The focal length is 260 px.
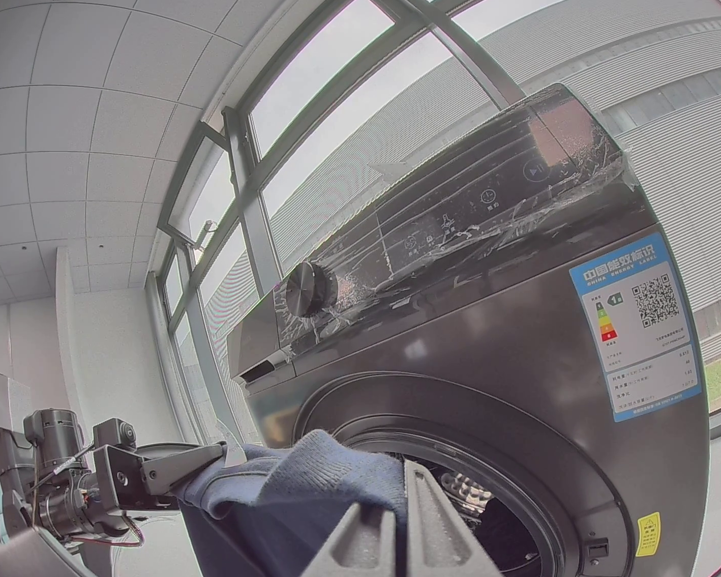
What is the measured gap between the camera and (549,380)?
0.14 metres

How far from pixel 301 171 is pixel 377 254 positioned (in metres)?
1.52

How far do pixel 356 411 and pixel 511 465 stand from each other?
6.59 inches

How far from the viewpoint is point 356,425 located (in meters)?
0.27

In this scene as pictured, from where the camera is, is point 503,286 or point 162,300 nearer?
point 503,286

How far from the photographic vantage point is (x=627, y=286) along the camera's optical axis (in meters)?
0.11

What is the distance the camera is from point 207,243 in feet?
7.53

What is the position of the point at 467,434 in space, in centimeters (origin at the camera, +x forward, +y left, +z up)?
(19.1, -9.0, -12.4)

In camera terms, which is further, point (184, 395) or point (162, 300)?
point (162, 300)

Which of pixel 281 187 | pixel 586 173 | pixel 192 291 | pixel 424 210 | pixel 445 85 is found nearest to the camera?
pixel 586 173

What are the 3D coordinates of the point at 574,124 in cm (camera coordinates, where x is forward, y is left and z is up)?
(12.5, -13.3, 11.3)

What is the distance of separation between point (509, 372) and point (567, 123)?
0.18m

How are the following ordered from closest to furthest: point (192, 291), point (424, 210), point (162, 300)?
point (424, 210)
point (192, 291)
point (162, 300)

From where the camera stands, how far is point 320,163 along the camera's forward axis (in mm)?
1437

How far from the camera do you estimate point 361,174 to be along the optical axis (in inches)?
50.13

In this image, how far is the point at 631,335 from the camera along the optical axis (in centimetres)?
10.9

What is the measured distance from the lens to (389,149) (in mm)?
1180

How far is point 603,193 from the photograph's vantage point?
11.5cm

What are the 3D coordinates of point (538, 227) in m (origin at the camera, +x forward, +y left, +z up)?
(0.143, -0.110, 0.042)

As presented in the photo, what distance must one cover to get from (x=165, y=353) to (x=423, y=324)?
4.17m

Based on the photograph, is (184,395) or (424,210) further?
(184,395)

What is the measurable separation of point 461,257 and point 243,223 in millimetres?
1721

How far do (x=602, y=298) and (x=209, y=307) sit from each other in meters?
2.82
